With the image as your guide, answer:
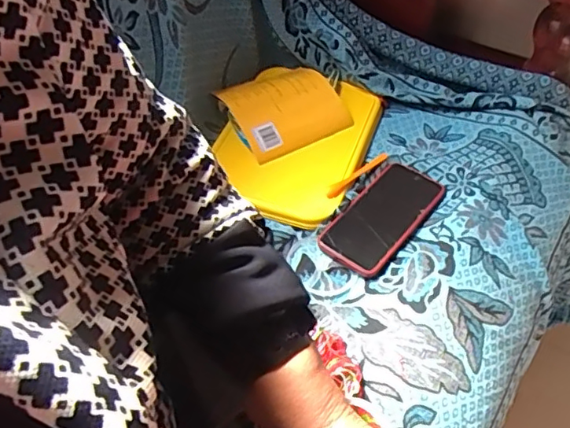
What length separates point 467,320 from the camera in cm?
55.0

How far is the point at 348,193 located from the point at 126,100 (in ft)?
1.33

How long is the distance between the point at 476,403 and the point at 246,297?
0.31 meters

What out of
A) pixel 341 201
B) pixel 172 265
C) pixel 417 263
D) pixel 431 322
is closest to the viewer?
pixel 172 265

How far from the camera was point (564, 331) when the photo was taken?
1031mm

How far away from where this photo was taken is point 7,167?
0.20 meters

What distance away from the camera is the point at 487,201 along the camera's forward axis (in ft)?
2.08

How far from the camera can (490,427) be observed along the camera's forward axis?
528 millimetres

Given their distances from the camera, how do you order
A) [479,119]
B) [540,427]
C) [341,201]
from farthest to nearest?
[540,427]
[479,119]
[341,201]

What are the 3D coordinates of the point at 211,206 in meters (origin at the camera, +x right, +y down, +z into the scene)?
(-0.045, -0.005, 0.344)

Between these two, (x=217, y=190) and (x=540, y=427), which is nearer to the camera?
(x=217, y=190)

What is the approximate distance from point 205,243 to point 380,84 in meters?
0.51

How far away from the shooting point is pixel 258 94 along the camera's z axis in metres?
0.73

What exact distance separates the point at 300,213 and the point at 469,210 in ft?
0.64

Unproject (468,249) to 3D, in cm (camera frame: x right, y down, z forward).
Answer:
(20.0, 3.9, 59.4)

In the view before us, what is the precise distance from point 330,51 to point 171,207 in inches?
20.13

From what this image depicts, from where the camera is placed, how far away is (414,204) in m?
0.92

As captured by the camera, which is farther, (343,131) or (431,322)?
(343,131)

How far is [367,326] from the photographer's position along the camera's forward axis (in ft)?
1.81

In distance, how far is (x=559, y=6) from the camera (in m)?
0.67

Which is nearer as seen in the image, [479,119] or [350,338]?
[350,338]

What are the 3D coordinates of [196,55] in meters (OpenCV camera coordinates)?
(-0.111, -0.200, 0.707)

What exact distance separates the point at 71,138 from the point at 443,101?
24.95 inches
